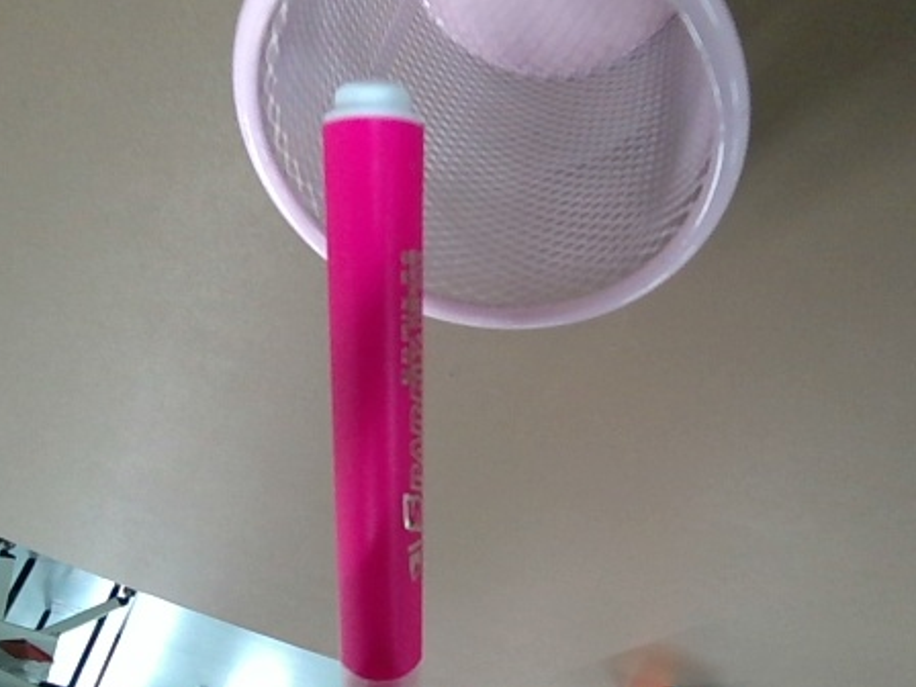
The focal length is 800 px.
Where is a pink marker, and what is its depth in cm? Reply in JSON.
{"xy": [381, 416], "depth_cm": 10.7}
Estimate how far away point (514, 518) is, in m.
0.43
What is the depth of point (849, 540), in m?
0.38
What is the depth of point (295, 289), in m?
0.32
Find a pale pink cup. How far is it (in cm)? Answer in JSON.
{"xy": [589, 232], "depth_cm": 17.2}
